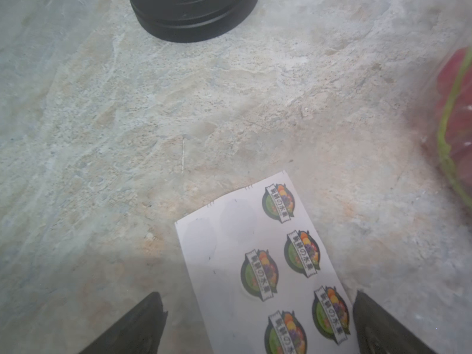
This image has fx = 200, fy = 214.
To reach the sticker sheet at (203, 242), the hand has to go left.
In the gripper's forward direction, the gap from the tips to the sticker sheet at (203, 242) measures 2.5 cm.
